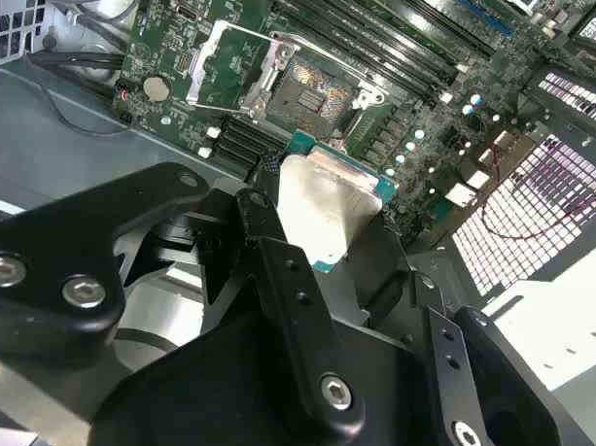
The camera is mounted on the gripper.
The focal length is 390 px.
What's the range from the camera to the spot at x=406, y=191? around 36.0 centimetres
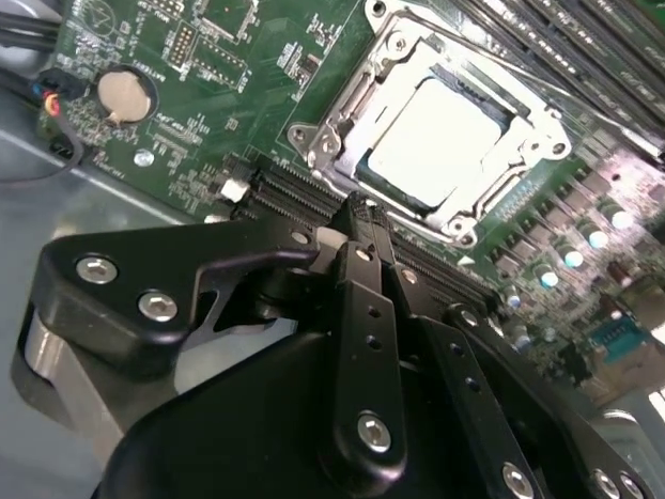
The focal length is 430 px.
What's the range from the camera to the spot at x=643, y=290? around 21.2 centimetres
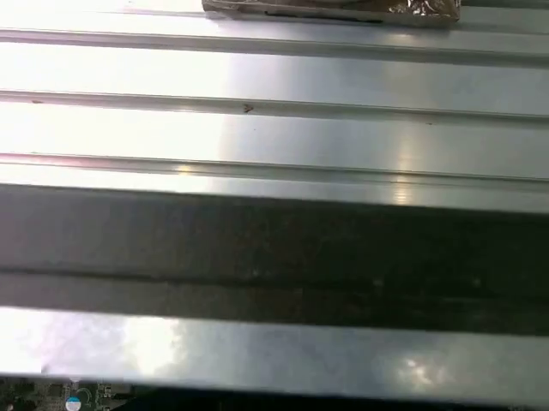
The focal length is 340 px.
What's the range from the camera to the spot at x=258, y=148? around 21.6 centimetres
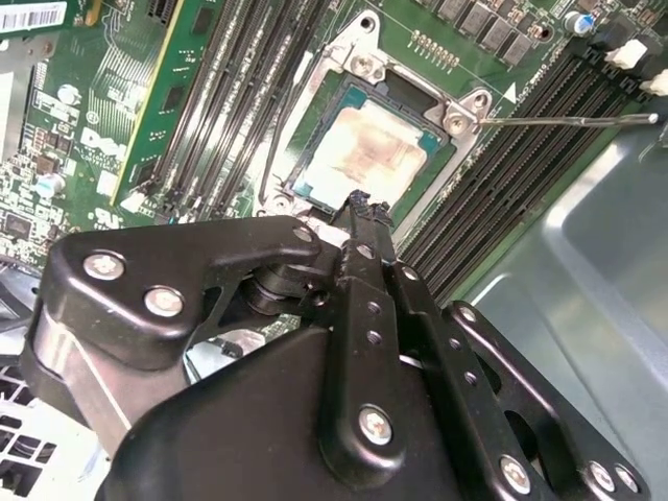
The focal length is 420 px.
What's the range from the camera to the spot at x=385, y=282? around 12.5 centimetres
